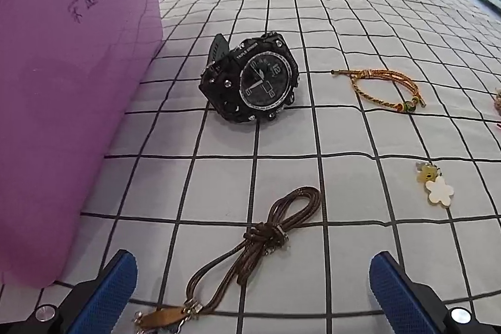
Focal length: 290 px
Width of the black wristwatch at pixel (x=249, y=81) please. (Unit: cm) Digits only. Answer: 6.5
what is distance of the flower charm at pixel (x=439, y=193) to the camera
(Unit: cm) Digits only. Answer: 14.9
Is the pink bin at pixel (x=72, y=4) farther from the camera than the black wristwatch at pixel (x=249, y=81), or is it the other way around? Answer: black wristwatch
